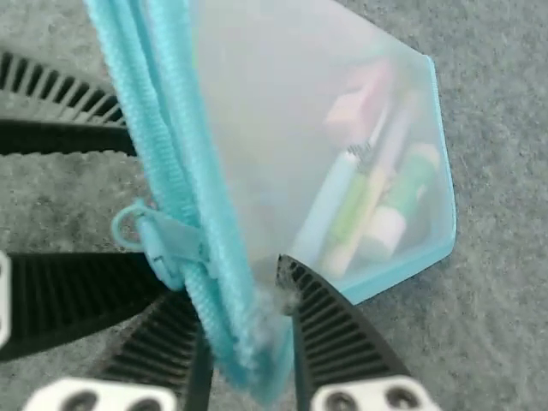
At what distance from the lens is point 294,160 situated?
19.4 cm

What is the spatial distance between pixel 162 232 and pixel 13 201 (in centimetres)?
14.1

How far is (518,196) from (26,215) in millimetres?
293

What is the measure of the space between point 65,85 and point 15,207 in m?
0.106

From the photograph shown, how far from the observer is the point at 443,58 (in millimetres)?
268

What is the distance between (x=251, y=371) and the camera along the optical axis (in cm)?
10.8

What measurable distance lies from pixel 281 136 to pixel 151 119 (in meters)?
0.101

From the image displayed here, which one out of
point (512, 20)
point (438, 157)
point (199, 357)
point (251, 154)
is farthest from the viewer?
point (512, 20)

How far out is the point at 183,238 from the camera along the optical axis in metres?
0.102

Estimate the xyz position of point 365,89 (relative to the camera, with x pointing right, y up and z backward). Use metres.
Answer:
(0.048, 0.067, -0.222)

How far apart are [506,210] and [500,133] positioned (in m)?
0.054

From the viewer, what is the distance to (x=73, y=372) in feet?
0.609

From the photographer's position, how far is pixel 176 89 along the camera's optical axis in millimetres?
93

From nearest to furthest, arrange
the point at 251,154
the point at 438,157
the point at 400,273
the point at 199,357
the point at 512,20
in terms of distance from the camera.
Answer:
1. the point at 199,357
2. the point at 251,154
3. the point at 400,273
4. the point at 438,157
5. the point at 512,20

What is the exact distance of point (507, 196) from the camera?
257 millimetres

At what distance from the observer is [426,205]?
0.227 metres

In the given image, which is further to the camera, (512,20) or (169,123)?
(512,20)

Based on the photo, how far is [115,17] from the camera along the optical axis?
9.3cm

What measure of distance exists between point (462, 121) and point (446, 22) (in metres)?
0.074

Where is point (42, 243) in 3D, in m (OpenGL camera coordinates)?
(-0.120, -0.019, -0.193)

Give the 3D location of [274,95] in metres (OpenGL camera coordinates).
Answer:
(-0.004, 0.056, -0.195)

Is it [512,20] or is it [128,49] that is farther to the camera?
[512,20]

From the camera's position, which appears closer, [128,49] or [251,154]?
[128,49]
